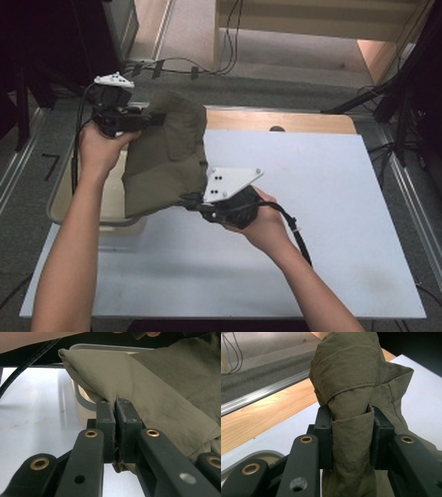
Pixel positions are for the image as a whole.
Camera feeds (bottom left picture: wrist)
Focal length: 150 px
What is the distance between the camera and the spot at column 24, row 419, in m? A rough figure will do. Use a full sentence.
Relative to the camera, the spot at column 24, row 419 sits at a depth of 0.29m.

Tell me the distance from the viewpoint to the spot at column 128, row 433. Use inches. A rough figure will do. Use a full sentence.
Looking through the camera, the spot at column 128, row 433 is about 3in away.

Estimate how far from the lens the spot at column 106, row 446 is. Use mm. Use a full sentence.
In this image, the depth of the spot at column 106, row 446 is roughly 86mm.

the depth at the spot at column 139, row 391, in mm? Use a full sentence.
The distance from the camera to the spot at column 139, row 391 is 159mm.

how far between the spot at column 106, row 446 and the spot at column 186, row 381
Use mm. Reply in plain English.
Straight-line distance, the spot at column 106, row 446 to the spot at column 186, row 381: 164mm.

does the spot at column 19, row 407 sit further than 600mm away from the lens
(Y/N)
N.

